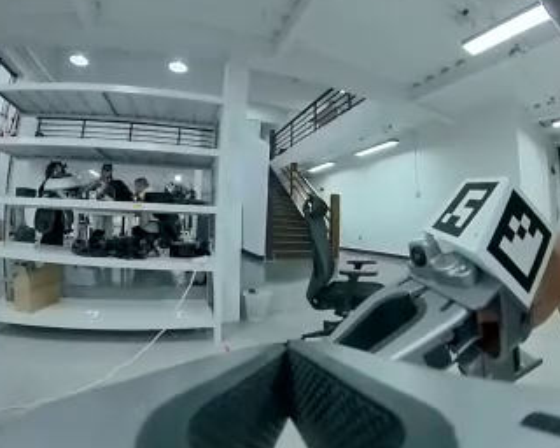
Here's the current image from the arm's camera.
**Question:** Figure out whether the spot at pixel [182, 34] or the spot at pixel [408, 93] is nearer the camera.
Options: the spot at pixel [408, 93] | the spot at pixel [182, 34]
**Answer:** the spot at pixel [182, 34]

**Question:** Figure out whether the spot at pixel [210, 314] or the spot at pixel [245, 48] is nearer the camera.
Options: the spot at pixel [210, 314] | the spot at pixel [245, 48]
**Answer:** the spot at pixel [210, 314]

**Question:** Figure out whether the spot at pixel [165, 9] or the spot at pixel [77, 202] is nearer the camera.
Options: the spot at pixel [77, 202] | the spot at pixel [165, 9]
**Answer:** the spot at pixel [77, 202]

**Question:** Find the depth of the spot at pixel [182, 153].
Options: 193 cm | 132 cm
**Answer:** 193 cm

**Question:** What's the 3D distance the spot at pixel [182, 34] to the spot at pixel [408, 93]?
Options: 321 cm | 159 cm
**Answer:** 321 cm

